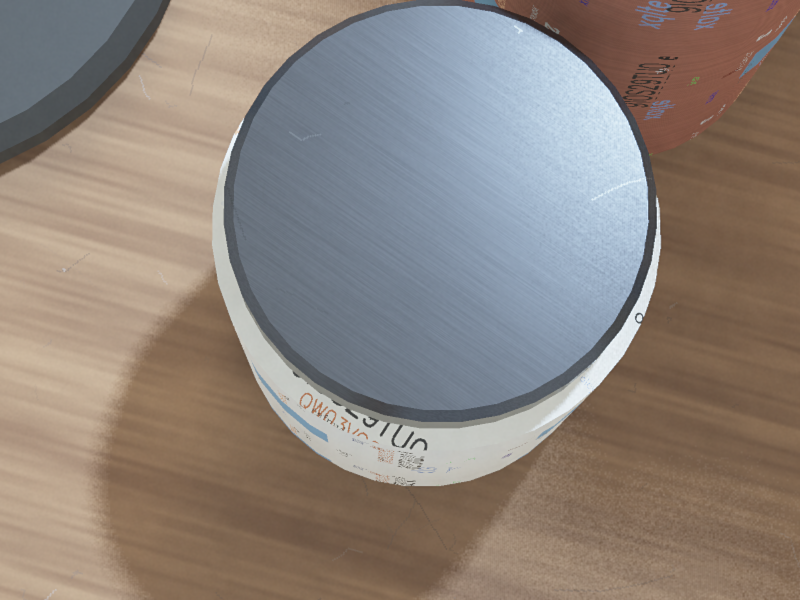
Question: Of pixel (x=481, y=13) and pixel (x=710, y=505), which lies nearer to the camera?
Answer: pixel (x=481, y=13)

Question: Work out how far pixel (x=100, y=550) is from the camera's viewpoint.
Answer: 44.3 centimeters

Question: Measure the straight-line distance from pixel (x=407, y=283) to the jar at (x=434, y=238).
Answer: 1.0 centimeters

